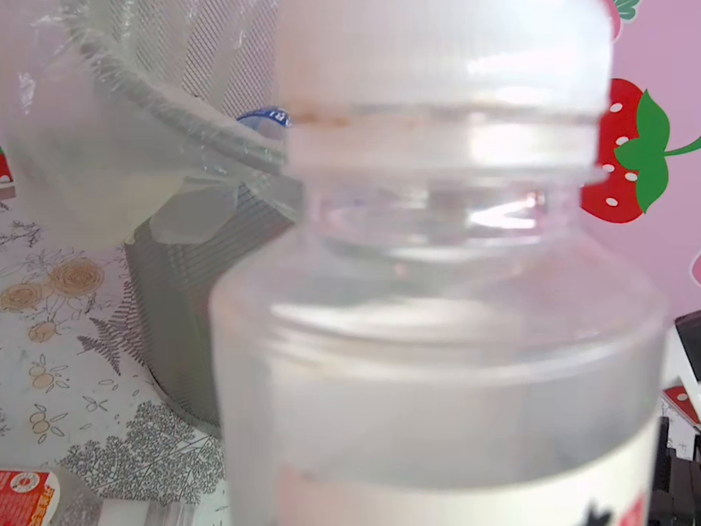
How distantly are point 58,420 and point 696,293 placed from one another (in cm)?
65.6

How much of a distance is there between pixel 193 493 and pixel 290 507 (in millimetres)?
378

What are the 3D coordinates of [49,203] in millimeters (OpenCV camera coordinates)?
(-139, -27, 266)

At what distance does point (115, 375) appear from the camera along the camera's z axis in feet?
1.47

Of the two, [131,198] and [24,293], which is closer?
[131,198]

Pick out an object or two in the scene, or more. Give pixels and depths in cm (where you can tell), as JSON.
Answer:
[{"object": "bin", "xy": [151, 50], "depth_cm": 35.3}, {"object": "upright white-capped bottle", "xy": [442, 271]}]

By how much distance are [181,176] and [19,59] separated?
87 millimetres

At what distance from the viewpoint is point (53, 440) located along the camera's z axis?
15.95 inches

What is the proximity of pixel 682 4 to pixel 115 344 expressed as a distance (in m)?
0.64

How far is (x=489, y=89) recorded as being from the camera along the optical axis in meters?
0.05

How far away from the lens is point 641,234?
57.9 centimetres

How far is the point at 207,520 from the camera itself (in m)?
0.39

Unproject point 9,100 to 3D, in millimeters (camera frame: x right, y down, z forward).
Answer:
(-141, -65, 240)

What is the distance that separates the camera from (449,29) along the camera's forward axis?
0.05 metres

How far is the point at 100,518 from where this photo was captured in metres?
0.34

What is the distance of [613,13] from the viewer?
1.739 feet

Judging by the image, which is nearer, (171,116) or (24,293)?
(171,116)
